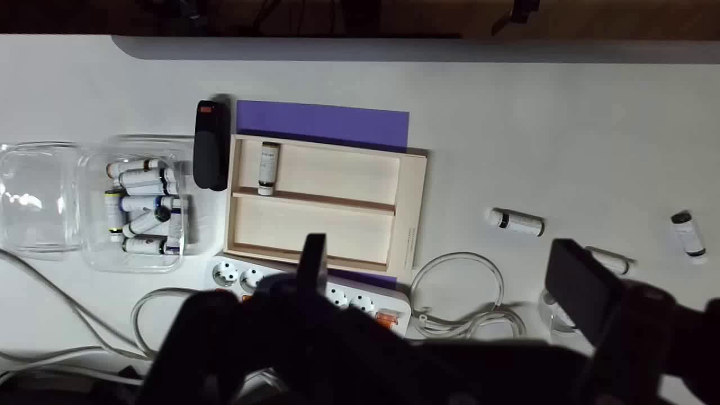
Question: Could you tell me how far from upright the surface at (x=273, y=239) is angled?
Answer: 89 deg

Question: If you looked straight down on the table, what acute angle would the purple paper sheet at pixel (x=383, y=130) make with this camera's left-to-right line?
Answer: 5 deg

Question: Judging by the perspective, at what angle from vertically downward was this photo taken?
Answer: 9 deg

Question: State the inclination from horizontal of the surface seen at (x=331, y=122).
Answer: 0 deg

